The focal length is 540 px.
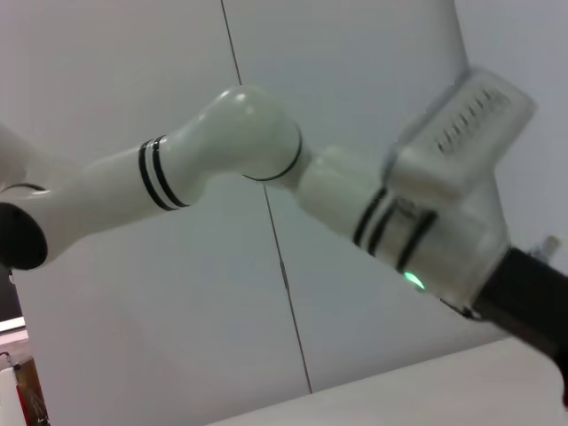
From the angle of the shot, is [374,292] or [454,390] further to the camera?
[374,292]

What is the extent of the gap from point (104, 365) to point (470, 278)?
2.031 feet

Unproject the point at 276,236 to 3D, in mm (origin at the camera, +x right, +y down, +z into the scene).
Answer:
(-21, 33, 823)

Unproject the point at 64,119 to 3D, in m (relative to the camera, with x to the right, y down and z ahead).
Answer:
(-0.321, -0.136, 0.771)

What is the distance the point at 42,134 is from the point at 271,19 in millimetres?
371

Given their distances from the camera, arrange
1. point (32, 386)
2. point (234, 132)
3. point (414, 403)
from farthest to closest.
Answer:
point (32, 386)
point (414, 403)
point (234, 132)

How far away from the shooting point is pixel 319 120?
2.705 feet

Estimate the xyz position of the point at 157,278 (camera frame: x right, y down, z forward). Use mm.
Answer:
(-198, 95, 805)

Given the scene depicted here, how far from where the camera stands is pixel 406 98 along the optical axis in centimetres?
83.8

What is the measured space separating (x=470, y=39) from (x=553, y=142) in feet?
0.710

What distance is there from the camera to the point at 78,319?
0.794 metres

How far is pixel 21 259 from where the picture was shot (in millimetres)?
418

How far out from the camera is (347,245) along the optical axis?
0.837m

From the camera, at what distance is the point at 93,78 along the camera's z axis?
2.543 feet

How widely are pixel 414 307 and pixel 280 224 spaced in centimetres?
25.0

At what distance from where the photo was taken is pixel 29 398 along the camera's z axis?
1979 millimetres

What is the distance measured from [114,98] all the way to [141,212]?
420 mm

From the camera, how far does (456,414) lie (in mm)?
631

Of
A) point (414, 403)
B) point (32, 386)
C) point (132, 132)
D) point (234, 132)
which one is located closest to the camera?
point (234, 132)

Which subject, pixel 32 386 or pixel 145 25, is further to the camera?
pixel 32 386

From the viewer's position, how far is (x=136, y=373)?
80.5 centimetres

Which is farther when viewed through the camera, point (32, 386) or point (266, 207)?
point (32, 386)

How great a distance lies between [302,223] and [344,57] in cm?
26.2
